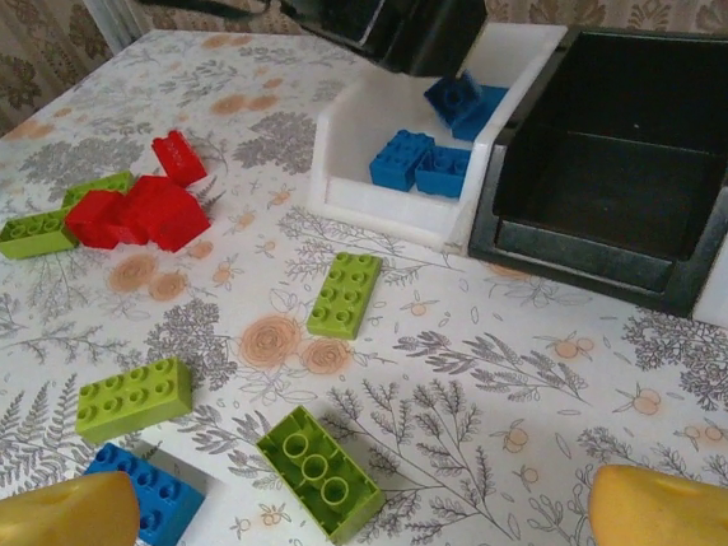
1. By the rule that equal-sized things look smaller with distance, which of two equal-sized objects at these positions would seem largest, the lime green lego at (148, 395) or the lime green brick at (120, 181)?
the lime green lego
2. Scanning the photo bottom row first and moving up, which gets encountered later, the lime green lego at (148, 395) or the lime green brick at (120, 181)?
the lime green brick
